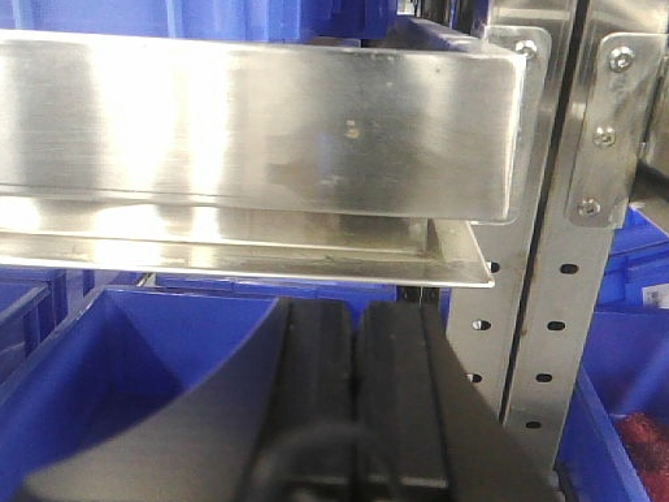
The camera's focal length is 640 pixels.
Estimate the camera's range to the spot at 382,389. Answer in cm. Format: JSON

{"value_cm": 8.8}

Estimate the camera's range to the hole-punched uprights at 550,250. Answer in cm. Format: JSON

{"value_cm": 43.3}

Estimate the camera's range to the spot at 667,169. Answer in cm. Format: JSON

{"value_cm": 36.0}

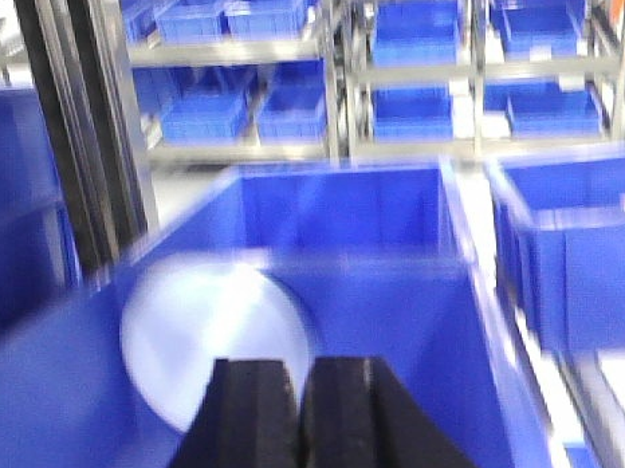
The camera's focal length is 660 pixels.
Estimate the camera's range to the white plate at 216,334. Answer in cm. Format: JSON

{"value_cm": 59.4}

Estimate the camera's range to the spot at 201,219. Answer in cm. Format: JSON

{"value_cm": 85.3}

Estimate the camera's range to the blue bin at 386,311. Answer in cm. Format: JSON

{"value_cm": 59.7}

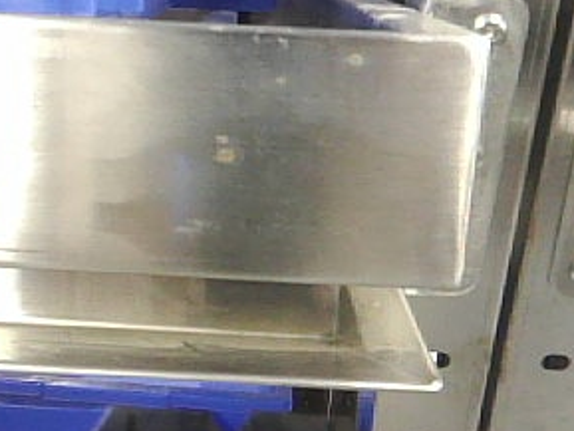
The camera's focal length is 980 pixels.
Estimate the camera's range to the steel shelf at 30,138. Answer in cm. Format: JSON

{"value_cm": 25.3}

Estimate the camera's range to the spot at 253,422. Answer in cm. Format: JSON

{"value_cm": 10.7}

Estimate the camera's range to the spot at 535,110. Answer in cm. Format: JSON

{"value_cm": 40.6}

